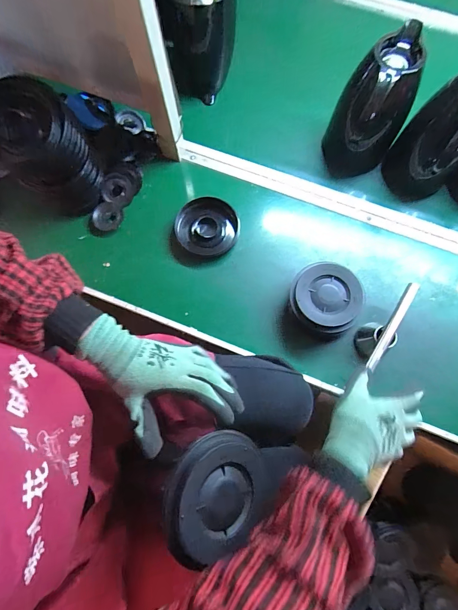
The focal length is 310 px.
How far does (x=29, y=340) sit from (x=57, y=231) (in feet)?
1.243

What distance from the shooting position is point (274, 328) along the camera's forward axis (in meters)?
0.570

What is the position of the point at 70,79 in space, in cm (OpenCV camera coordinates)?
(-30.9, -44.1, 60.8)

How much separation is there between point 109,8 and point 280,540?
707mm

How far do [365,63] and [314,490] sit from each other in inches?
23.74

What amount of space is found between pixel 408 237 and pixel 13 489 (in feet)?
2.221

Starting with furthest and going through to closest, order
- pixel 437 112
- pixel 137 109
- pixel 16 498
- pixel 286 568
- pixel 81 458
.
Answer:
pixel 137 109
pixel 437 112
pixel 81 458
pixel 286 568
pixel 16 498

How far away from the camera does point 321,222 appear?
0.612 meters

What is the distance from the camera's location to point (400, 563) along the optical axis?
0.665 m

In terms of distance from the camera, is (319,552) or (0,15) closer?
(319,552)

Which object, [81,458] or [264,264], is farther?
[264,264]

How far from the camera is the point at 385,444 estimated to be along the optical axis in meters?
0.345

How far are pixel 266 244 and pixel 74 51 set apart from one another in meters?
0.490

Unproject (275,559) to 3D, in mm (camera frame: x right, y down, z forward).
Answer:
(38, 209, 256)

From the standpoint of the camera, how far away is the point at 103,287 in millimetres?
589

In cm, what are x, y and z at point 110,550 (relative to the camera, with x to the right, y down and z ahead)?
(-15.0, 31.0, 39.4)

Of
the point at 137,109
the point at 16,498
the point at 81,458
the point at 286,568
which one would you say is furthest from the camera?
the point at 137,109

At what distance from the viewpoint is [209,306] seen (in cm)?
58.4

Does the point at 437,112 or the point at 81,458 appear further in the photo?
the point at 437,112

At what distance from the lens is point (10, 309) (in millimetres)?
307

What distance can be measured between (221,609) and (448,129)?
2.194ft

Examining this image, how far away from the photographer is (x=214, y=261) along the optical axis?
60.0 cm

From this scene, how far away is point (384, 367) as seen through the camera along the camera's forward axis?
54.9 cm
